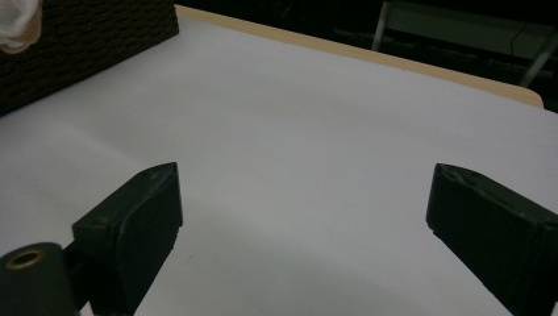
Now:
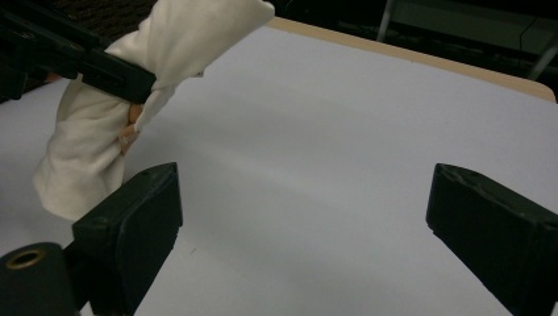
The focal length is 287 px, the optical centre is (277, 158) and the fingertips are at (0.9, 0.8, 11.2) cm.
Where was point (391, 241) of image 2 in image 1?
[387, 244]
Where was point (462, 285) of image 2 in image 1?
[457, 286]
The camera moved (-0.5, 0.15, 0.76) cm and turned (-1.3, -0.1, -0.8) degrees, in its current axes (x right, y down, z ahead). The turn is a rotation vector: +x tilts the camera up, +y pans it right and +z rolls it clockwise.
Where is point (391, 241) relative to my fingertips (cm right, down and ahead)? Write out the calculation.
Match in image 1: (387, 244)
Lens distortion: small
Corrected for the turn = (387, 244) rotated by (1.3, 0.1, 0.8) degrees = (386, 239)
Shift in x = 386 - 391 = -5 px, too small to triangulate
Depth by eye ≈ 22.1 cm
Right of the camera = (x - centre x) × depth / focal length = (391 - 277) × 22.1 / 287 = 8.8 cm
Down from the camera = (y - centre y) × depth / focal length = (241 - 158) × 22.1 / 287 = 6.4 cm
From the fingertips = (right, down, depth) - fingertips = (8.8, 6.4, 22.1) - (0.9, 0.8, 11.2) = (7.9, 5.6, 10.9) cm
Would the fingertips close on that exact spot? no
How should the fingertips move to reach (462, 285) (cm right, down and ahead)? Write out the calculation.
Match in image 1: (457, 286)
Lens distortion: small
Corrected for the turn = (457, 286) rotated by (1.3, 0.1, 0.8) degrees = (454, 281)
Shift in x = 454 - 462 = -8 px, too small to triangulate
Depth by eye ≈ 20.1 cm
Right of the camera ≈ 13.1 cm
Down from the camera ≈ 9.0 cm
From the fingertips = (right, down, depth) - fingertips = (13.1, 9.0, 20.1) - (0.9, 0.8, 11.2) = (12.2, 8.2, 8.9) cm
Would the fingertips close on that exact spot? no
